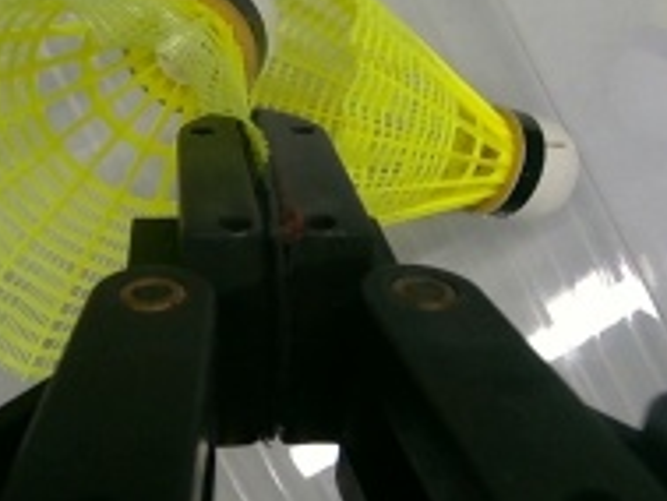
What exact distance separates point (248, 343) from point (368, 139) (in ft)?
0.277

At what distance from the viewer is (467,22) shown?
212mm

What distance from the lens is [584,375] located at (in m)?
0.224

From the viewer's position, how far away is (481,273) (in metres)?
0.216

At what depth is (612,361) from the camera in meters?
0.226

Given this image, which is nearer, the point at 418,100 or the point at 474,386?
the point at 474,386

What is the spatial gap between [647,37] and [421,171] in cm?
9.5

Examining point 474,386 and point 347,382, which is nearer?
point 474,386

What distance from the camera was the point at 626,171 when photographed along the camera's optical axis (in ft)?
0.734

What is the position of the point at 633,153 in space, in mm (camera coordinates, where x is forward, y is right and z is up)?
(224, 80, 27)

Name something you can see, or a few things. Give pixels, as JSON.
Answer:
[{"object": "held shuttlecock", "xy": [5, 178]}]

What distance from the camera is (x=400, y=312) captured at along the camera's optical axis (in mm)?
80

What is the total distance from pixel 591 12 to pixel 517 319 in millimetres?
85

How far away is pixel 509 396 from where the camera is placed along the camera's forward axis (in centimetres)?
6.8

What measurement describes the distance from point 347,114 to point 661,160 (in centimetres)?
10.8

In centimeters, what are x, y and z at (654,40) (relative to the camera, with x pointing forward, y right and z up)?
(22.3, 8.6, 5.7)

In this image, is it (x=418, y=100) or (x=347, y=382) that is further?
(x=418, y=100)

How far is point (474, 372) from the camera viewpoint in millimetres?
71
